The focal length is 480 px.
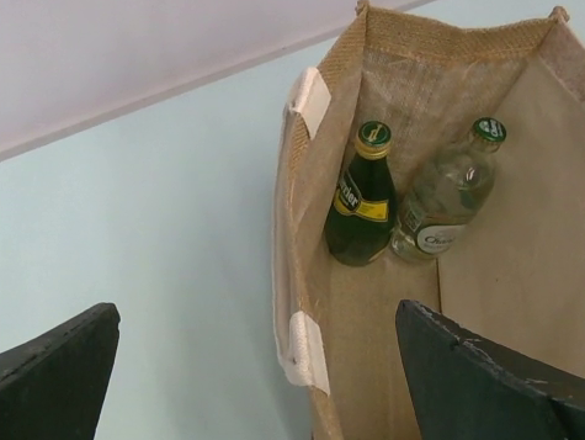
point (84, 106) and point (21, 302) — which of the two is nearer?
point (21, 302)

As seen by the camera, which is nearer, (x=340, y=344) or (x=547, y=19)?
(x=547, y=19)

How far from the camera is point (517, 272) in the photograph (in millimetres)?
415

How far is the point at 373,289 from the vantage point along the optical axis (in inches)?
20.02

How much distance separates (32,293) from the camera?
50.8 cm

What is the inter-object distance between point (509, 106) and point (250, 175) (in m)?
0.29

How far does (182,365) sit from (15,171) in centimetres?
34.1

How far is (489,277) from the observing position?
0.45 m

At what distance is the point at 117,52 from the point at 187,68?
0.328 ft

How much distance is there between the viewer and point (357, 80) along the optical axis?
0.38 m

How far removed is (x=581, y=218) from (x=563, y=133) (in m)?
0.06

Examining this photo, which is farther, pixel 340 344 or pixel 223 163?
pixel 223 163

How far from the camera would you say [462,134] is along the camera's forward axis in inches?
16.93

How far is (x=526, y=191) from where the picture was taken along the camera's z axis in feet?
1.33

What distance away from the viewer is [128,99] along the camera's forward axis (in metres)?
0.65

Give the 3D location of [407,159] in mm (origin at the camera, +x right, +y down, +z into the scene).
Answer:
(104, -55, 455)

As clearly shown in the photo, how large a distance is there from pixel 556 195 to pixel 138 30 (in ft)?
1.59

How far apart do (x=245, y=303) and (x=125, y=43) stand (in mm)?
351

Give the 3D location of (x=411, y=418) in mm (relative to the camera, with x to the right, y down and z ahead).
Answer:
(111, 186, 444)

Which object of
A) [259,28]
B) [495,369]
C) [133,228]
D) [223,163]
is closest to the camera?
[495,369]

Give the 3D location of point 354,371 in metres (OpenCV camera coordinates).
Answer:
(0.060, 0.149, 0.466)

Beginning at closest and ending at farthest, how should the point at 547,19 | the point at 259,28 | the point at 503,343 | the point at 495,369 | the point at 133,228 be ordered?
the point at 495,369, the point at 547,19, the point at 503,343, the point at 133,228, the point at 259,28

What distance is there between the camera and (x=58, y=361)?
0.10 metres
